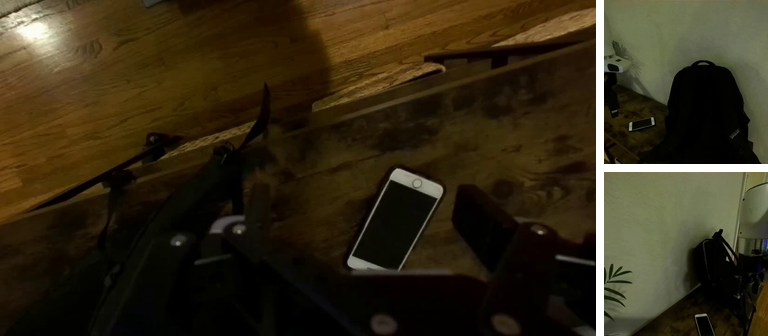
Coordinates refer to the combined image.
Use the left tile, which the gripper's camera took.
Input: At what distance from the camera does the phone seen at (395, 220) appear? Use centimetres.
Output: roughly 39.9cm
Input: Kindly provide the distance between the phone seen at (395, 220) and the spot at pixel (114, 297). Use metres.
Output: roughly 0.296m
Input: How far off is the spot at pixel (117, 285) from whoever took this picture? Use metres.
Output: roughly 0.300m
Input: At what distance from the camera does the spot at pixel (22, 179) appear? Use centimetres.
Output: roughly 123.8cm
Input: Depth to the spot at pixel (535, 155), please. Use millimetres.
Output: roughly 382mm
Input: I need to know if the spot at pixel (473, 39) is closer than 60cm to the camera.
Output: no
